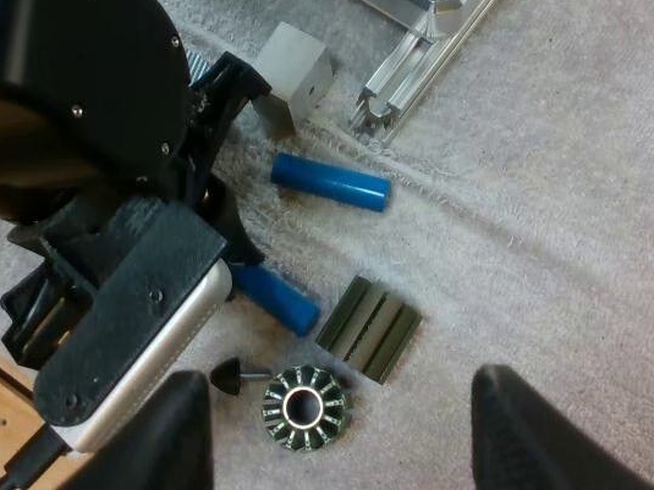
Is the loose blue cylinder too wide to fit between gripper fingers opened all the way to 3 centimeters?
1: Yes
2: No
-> 2: No
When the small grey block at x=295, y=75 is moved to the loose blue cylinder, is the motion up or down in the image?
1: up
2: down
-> 2: down
